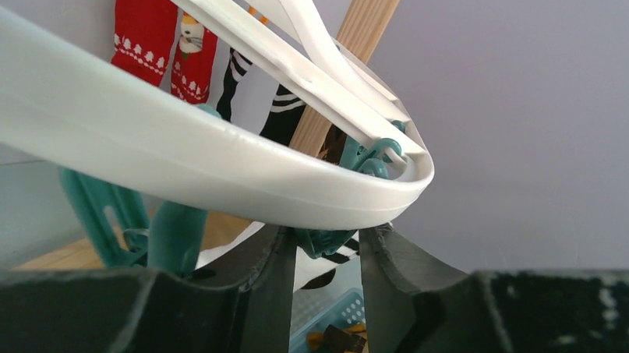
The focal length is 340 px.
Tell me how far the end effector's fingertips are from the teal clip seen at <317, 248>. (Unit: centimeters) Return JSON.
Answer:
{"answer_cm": 2.7}
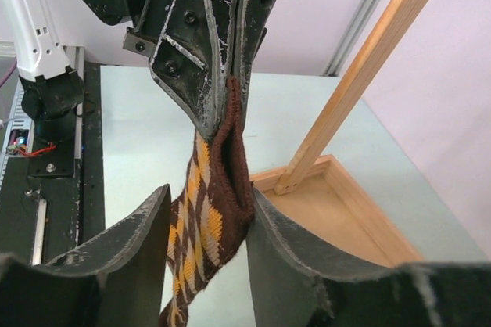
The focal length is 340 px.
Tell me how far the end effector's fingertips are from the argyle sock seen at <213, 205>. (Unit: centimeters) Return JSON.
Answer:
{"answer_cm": 0.9}
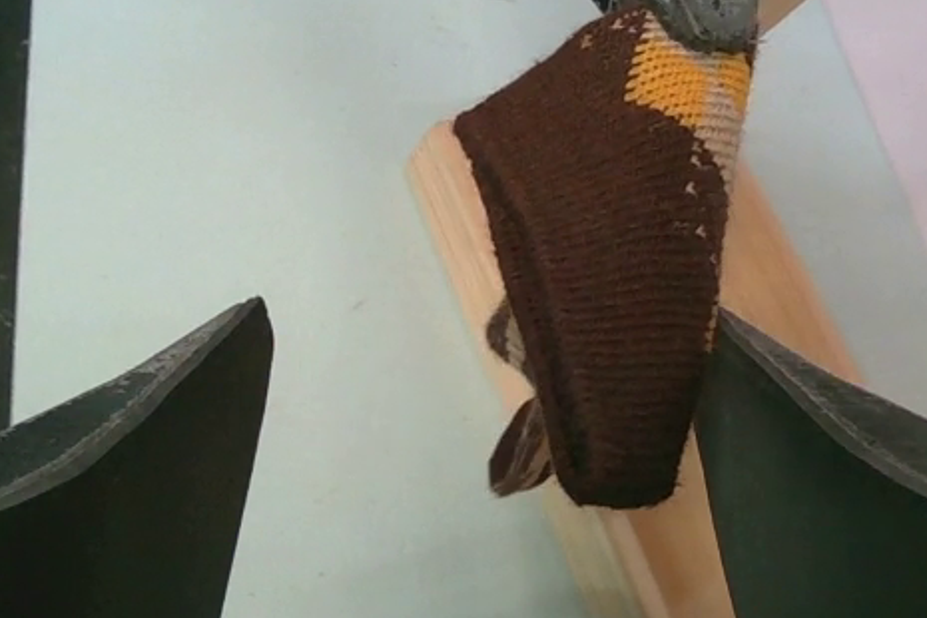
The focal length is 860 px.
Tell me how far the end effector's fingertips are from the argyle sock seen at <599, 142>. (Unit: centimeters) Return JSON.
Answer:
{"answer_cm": 4.2}
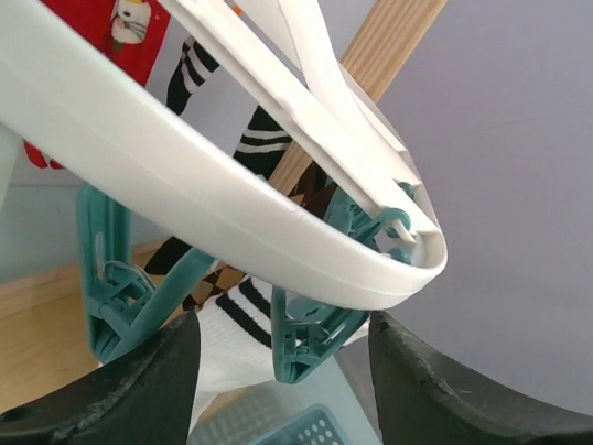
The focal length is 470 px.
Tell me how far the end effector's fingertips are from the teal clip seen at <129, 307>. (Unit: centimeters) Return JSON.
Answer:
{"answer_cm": 4.7}
